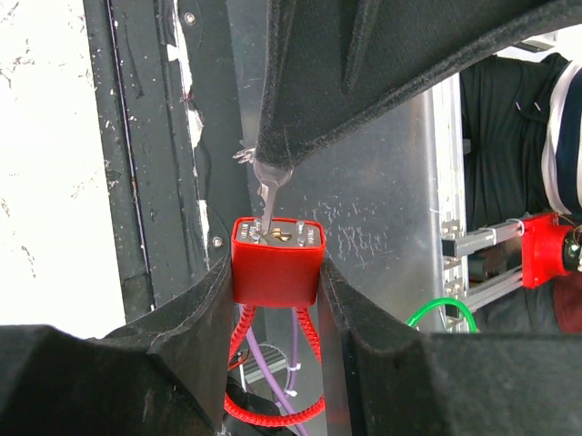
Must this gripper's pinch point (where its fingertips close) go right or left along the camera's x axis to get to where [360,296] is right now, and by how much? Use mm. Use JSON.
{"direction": "right", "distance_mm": 25}

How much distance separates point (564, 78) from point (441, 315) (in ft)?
1.99

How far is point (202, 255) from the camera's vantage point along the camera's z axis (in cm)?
39.4

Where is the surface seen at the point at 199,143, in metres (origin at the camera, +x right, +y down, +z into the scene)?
(-0.102, -0.085, 0.387)

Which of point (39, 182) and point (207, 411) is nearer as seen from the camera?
point (207, 411)

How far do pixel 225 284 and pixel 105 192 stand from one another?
0.28 meters

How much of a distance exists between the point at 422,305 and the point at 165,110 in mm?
516

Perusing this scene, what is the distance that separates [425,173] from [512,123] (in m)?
0.41

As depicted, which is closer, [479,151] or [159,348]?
[159,348]

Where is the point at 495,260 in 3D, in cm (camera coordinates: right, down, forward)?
(42.4, 8.0, 74.4)

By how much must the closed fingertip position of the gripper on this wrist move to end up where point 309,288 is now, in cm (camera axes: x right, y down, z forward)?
(1.2, 0.5, -1.9)

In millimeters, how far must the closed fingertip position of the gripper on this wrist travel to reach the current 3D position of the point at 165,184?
262

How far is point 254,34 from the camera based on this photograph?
42.0 centimetres

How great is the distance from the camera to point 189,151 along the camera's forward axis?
0.38 metres

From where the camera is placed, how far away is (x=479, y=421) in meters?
0.03

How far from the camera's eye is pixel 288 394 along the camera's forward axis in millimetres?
461

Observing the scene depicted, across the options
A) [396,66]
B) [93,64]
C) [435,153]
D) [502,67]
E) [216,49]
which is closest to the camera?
[396,66]

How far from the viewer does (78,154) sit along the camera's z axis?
324 mm

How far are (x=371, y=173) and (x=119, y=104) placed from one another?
351 mm

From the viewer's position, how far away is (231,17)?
0.40 m

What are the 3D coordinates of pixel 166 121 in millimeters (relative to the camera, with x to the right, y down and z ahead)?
(-132, -105, 369)

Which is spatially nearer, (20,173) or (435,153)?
(20,173)

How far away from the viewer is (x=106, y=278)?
0.34 m

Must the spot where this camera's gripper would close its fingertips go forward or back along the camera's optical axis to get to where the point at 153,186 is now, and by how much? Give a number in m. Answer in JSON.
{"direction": "forward", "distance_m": 0.216}

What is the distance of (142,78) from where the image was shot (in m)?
0.35

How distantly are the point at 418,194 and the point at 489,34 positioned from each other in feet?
1.86

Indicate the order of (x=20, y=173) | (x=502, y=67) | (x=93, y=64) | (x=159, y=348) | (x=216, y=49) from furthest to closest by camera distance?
(x=502, y=67), (x=216, y=49), (x=93, y=64), (x=20, y=173), (x=159, y=348)
